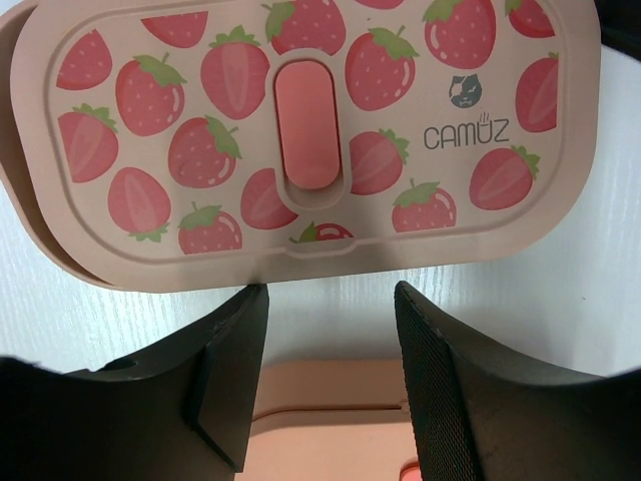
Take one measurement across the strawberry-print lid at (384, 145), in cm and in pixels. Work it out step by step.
Real size ≈ 18.4 cm
Opposite edges: (24, 145), (594, 145)
Size in the image = 594 - 24 = 570 px
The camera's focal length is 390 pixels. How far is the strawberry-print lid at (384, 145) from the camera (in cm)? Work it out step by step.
Depth = focal length * real size / size in the image = 390 * 18.4 / 570 = 12.6 cm
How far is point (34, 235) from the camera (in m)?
0.14
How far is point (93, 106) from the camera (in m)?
0.12
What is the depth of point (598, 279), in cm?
20.2
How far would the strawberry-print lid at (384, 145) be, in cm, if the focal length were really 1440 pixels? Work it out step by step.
Depth = focal length * real size / size in the image = 1440 * 18.4 / 570 = 46.5 cm
